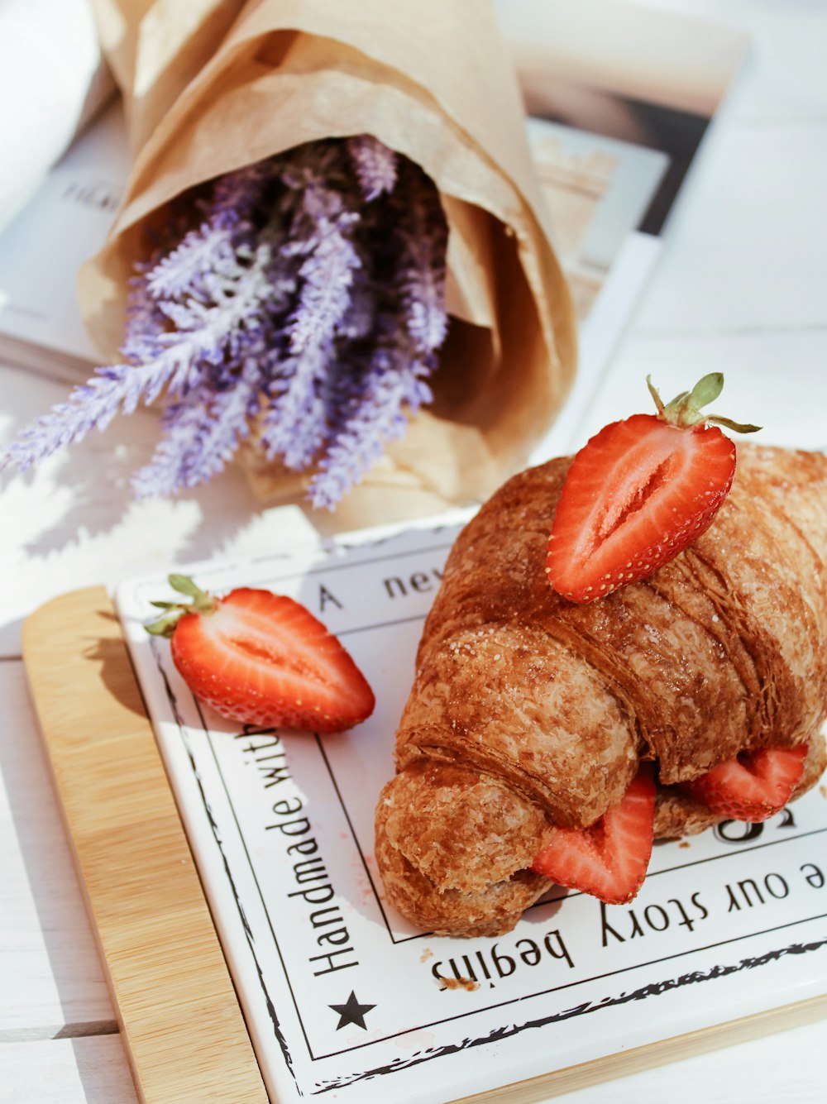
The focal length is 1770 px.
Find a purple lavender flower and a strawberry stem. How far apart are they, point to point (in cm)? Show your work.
Purple lavender flower: at (423, 265), depth ≈ 40.6 cm
Strawberry stem: at (694, 404), depth ≈ 30.9 cm
Offset in the image plane ≈ 6.1 cm
Depth offset = 40.6 - 30.9 = 9.7 cm
Straight-line distance = √(offset in the image plane² + depth offset²) = √(6.1² + 9.7²) = 11.5 cm
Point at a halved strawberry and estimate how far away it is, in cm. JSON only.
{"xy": [641, 494], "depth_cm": 30.9}
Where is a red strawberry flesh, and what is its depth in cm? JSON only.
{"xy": [270, 665], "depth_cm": 34.6}
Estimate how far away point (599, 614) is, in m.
0.314
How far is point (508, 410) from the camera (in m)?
0.425
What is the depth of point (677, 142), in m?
0.495
